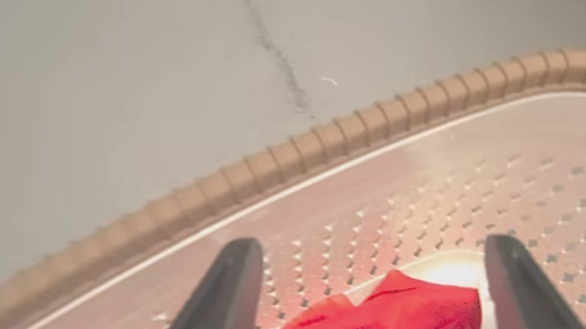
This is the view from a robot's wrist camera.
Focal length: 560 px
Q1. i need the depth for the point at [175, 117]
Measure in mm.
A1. approx. 338 mm

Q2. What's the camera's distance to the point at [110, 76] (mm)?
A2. approx. 346 mm

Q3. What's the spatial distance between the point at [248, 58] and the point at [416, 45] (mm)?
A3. approx. 108 mm

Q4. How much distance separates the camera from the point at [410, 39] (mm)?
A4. approx. 365 mm

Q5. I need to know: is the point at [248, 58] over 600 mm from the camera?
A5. no

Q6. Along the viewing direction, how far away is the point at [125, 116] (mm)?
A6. approx. 337 mm

